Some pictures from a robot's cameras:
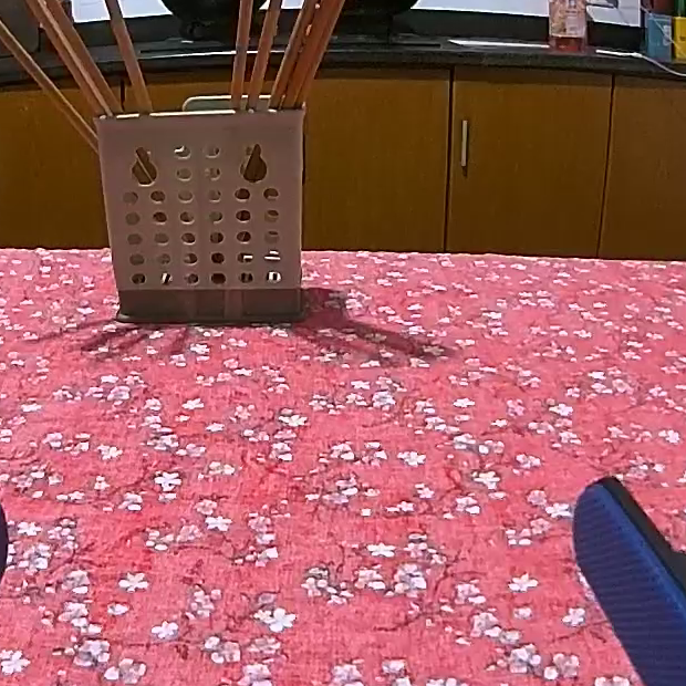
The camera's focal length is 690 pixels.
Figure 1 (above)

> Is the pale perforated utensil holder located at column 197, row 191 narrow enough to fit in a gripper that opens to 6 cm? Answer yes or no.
no
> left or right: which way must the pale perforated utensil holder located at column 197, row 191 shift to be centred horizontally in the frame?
right
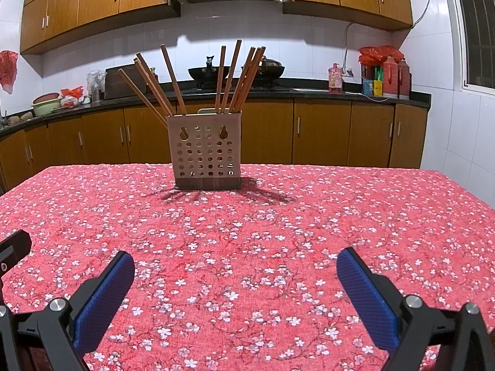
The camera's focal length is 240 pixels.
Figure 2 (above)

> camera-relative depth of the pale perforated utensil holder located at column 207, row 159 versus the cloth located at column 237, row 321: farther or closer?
farther
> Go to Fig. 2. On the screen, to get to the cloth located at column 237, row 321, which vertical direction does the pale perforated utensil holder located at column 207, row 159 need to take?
down
